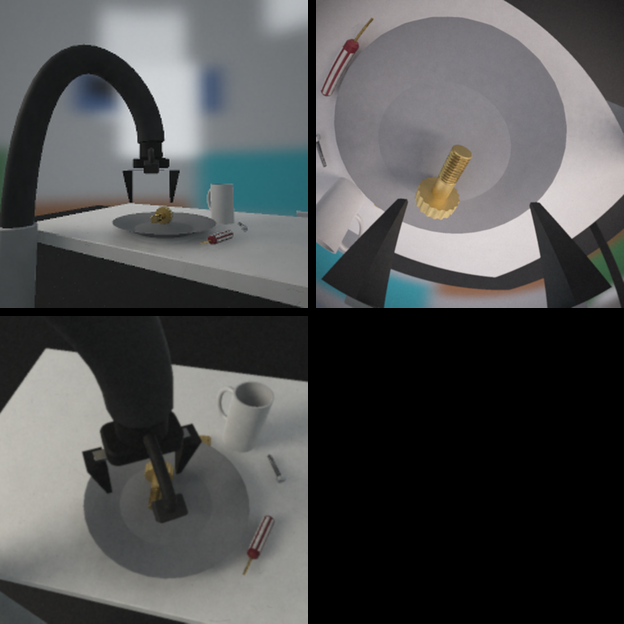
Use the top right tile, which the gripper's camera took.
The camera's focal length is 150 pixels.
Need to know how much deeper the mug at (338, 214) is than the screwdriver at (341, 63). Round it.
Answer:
5 cm
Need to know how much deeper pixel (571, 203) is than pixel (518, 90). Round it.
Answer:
9 cm
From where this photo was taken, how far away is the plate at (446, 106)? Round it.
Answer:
14 cm
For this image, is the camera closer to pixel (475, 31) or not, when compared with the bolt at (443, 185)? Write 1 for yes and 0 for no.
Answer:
1
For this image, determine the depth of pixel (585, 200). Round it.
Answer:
21 cm
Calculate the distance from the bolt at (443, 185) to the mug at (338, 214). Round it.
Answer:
17 cm
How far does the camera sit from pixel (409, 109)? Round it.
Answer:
14 cm
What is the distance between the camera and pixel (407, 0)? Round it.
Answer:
9 cm
